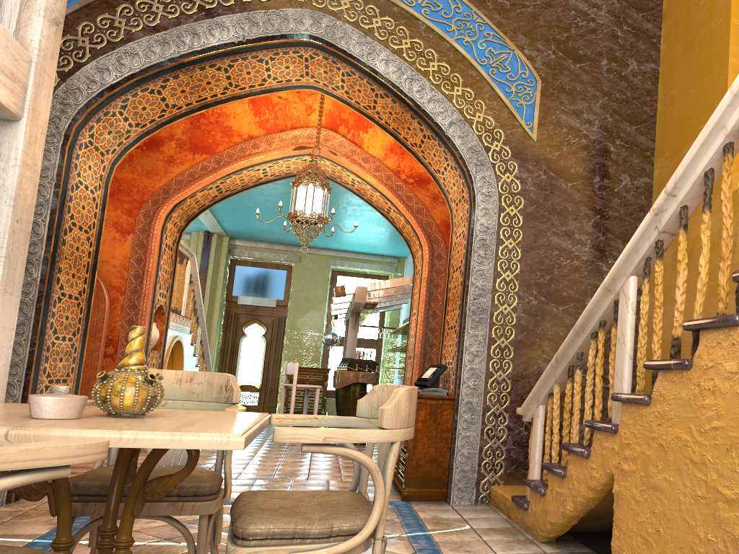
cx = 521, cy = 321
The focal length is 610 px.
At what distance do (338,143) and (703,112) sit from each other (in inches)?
209

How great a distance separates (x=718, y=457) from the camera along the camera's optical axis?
273cm

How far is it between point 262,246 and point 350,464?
9.70 m

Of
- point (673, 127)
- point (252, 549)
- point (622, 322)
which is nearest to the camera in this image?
point (252, 549)

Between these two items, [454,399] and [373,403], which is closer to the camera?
[373,403]

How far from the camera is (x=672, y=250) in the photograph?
6422 mm

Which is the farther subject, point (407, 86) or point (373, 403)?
point (407, 86)

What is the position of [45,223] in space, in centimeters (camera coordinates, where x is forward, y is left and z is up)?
(508, 392, 80)

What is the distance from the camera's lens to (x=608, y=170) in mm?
6809

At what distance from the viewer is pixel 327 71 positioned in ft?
21.2

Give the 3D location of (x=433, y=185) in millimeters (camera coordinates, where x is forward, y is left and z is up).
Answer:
(9468, 1335, 2096)

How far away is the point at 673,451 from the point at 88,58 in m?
5.89

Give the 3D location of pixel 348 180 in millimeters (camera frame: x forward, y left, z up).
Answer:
(9680, 2696, 2211)

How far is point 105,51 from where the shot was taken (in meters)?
5.40

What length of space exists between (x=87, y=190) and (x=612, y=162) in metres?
5.23

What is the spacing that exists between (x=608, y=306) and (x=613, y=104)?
12.0 feet

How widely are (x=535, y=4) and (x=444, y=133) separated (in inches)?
71.8

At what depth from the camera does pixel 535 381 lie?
637 centimetres

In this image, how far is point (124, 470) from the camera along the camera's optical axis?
239cm

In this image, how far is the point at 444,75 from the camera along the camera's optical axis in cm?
632

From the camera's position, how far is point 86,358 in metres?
7.90

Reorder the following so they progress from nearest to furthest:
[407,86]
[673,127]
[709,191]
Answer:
[709,191]
[407,86]
[673,127]

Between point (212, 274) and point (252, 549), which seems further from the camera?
point (212, 274)
